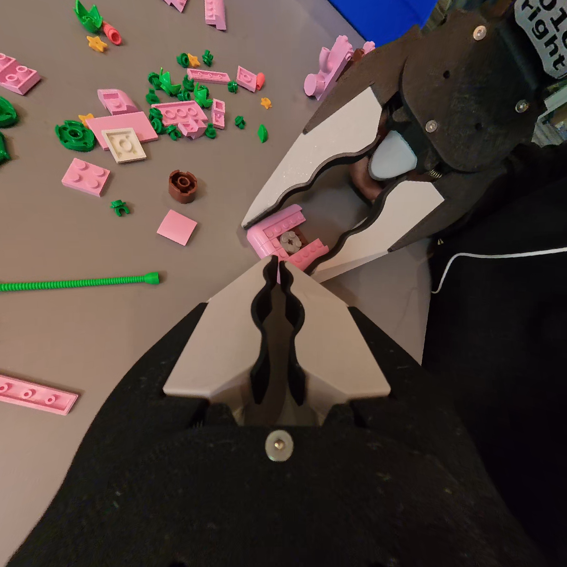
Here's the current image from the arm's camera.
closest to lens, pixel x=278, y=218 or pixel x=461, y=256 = pixel x=278, y=218
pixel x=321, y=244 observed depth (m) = 0.177
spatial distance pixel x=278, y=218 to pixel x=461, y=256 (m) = 0.186
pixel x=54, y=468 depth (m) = 0.094
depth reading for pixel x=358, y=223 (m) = 0.211
